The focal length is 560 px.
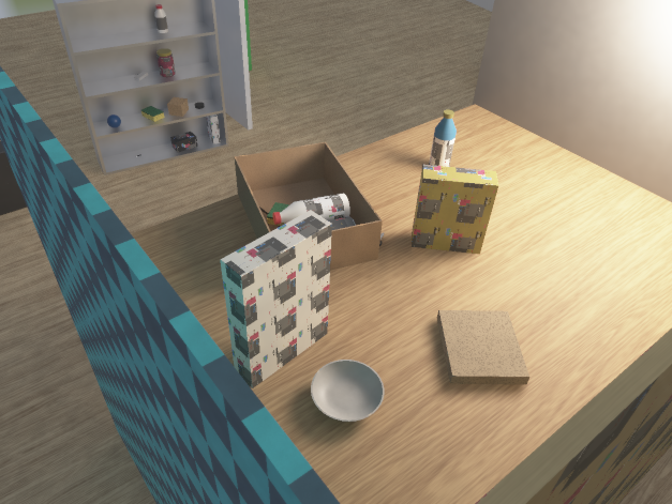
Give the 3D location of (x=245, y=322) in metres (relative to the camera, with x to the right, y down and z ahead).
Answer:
(-0.154, 0.121, 0.954)

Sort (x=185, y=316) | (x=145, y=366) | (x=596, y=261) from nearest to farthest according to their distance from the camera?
1. (x=185, y=316)
2. (x=145, y=366)
3. (x=596, y=261)

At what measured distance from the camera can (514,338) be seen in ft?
3.828

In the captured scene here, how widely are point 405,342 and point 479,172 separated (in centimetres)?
44.2

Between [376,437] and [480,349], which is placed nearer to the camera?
[376,437]

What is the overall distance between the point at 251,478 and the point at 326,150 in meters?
1.203

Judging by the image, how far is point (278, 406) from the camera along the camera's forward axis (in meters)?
1.052

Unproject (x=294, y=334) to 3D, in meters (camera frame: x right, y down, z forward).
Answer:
(-0.082, 0.161, 1.091)

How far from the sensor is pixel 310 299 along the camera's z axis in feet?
3.506

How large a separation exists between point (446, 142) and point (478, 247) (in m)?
0.383

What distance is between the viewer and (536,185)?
5.424 ft

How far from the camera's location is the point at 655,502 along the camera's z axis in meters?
1.696

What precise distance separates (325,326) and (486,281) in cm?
42.2

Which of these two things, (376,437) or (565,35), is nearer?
(376,437)

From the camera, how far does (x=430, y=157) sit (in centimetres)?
168.6

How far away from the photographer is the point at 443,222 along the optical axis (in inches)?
53.35

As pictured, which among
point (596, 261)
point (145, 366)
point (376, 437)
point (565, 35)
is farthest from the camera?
point (565, 35)

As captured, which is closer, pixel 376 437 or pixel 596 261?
pixel 376 437

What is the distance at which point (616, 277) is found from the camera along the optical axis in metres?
1.360

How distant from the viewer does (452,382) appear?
43.38 inches

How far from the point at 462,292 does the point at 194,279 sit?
62.5 centimetres

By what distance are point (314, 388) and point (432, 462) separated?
25.0 cm

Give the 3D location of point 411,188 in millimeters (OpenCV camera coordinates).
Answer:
(217, -183, 1616)
